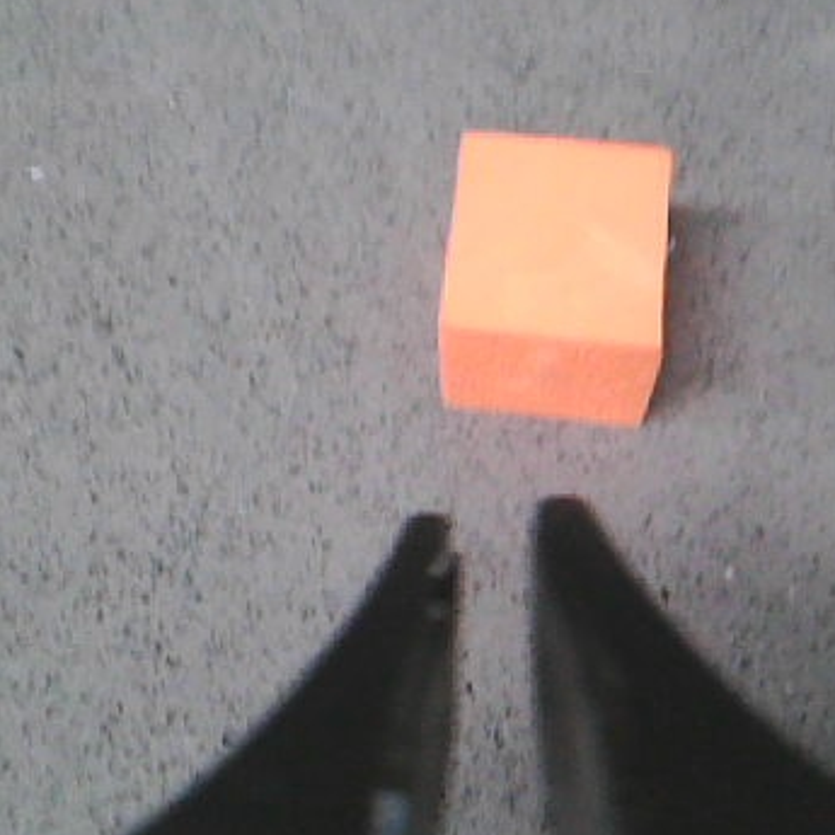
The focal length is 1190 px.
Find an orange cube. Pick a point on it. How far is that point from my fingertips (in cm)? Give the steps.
Where the fingertips would meet: pixel (521, 599), depth ≈ 11.7 cm
Orange cube: pixel (560, 221), depth ≈ 32.0 cm
Ahead = object depth - fingertip depth = 32.0 - 11.7 = 20.3 cm
Right of the fingertips ≈ 1.6 cm
Down from the fingertips ≈ -4.6 cm
Distance = √(ahead² + right² + down²) = √(20.3² + 1.6² + (-4.6)²) = 20.9 cm
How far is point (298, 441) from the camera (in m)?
0.352
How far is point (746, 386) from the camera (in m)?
0.363
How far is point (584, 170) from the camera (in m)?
0.328
